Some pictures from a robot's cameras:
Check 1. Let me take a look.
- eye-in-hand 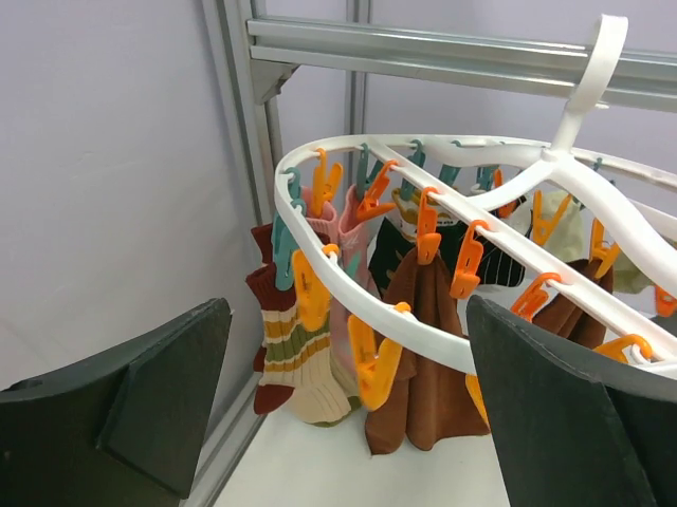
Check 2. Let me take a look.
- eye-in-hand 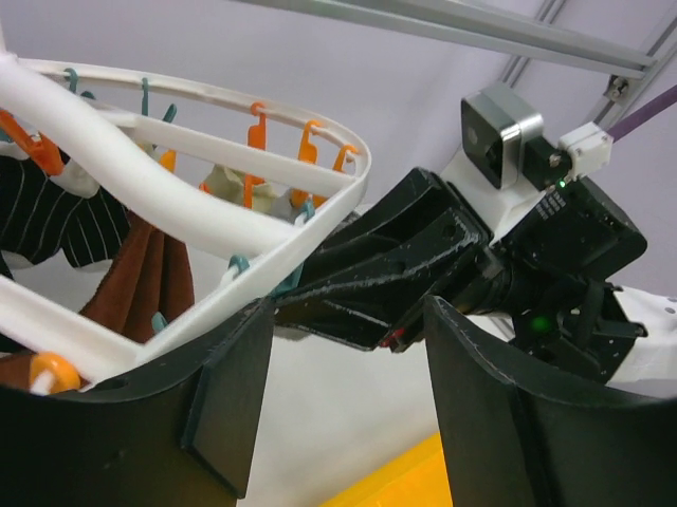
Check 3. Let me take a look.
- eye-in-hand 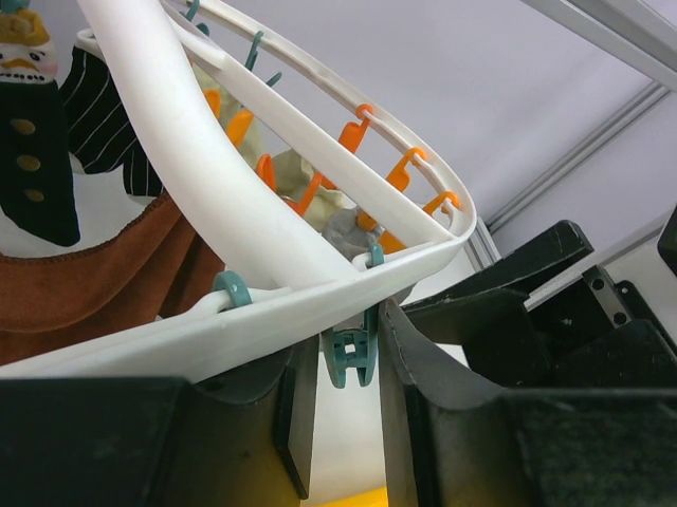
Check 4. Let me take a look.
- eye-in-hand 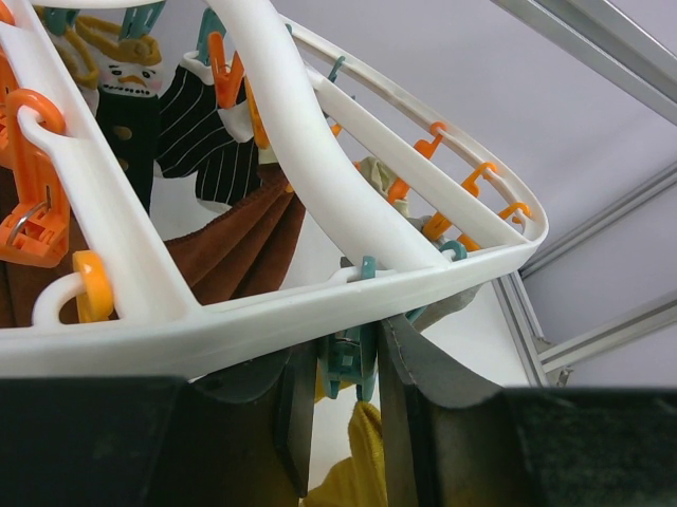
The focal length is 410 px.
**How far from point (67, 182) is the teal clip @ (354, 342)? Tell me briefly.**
About 9 centimeters, straight-line.

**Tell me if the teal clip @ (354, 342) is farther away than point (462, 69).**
no

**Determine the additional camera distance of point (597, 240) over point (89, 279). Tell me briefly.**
86 centimeters farther.

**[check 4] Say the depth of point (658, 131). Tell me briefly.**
Around 74 centimeters.

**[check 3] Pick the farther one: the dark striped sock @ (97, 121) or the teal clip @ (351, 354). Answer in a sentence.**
The dark striped sock is further.

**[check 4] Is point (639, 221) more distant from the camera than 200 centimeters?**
no

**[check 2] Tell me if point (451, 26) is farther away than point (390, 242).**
yes

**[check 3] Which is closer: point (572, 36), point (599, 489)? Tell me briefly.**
Point (599, 489), it seems.

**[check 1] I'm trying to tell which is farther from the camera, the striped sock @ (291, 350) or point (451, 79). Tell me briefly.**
the striped sock @ (291, 350)

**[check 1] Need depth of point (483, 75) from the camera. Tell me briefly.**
Roughly 29 centimeters from the viewpoint.

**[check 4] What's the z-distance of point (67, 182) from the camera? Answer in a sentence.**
The depth is 10 centimeters.

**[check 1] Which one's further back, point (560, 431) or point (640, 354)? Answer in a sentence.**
It's point (640, 354).

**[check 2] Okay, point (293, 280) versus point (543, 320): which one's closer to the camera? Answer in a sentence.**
Point (293, 280) is the nearer one.

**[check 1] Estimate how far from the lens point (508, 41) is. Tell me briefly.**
28 centimeters or so.

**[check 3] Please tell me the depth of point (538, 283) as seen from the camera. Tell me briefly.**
Close to 21 centimeters.

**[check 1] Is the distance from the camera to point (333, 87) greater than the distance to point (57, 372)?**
yes

